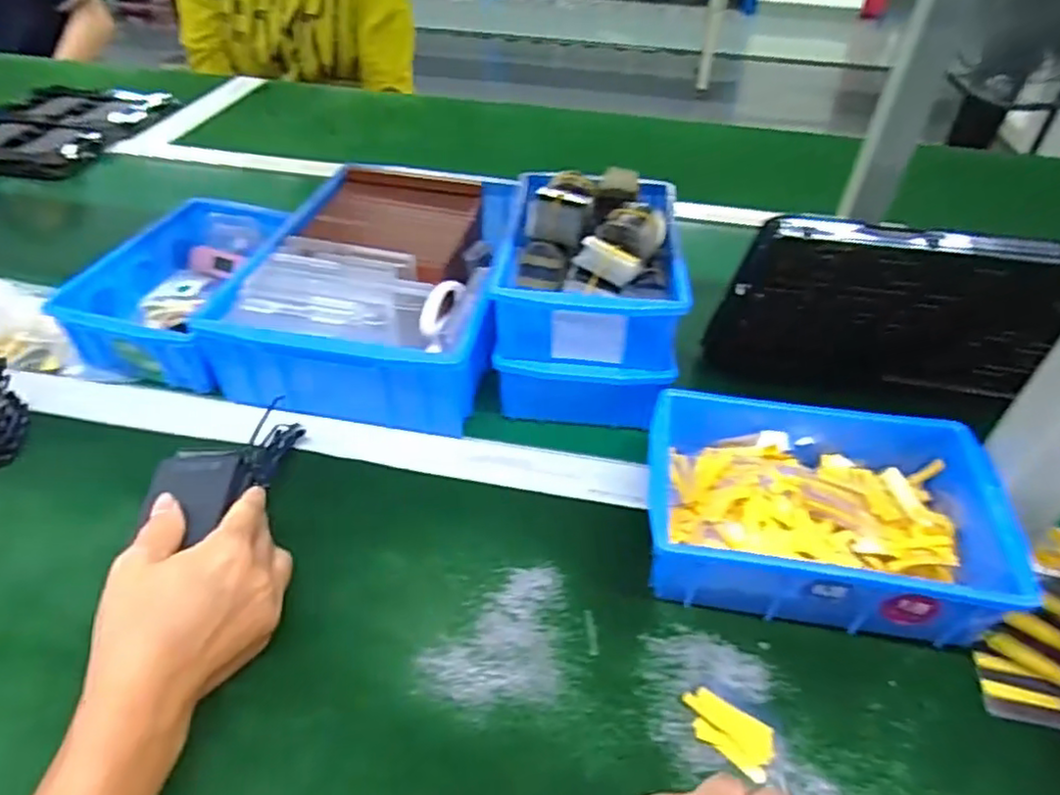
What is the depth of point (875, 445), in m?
0.384
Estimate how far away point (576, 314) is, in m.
0.477
